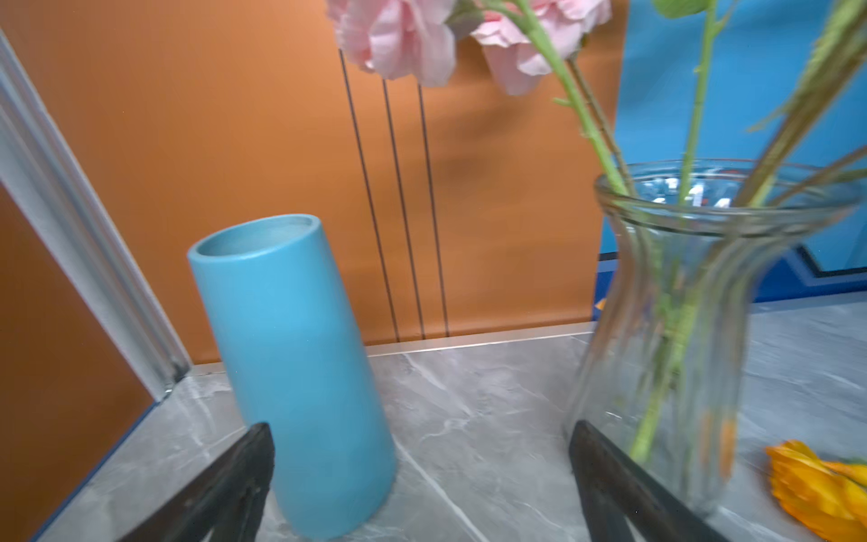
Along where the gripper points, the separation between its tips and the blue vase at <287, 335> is 7.1 centimetres.
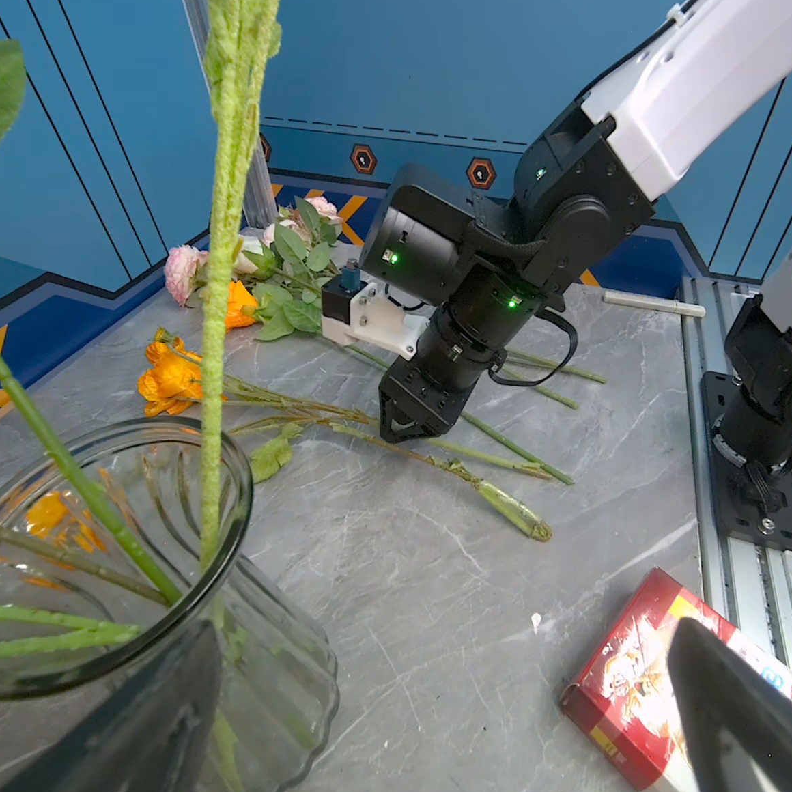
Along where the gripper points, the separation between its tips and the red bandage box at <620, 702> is 10.1 centimetres.
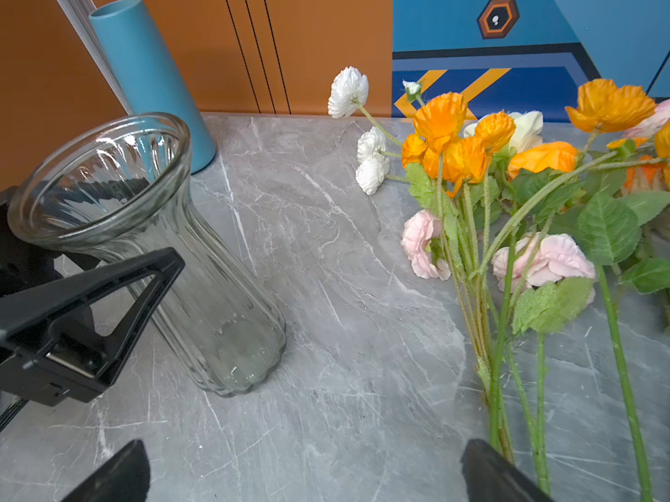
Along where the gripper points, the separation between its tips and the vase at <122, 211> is 8.5 centimetres.
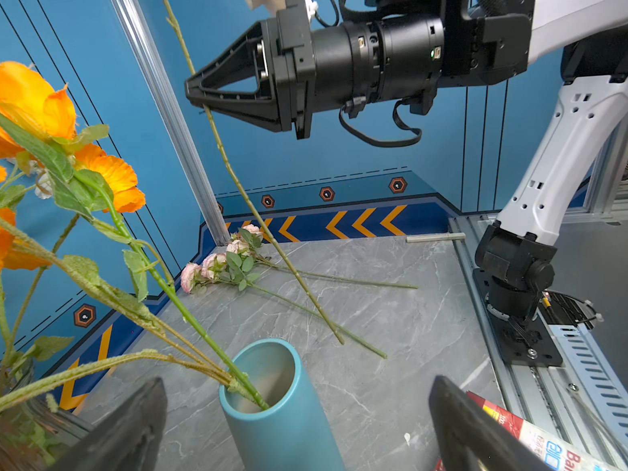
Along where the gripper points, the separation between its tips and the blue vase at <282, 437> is 6.1 centimetres.
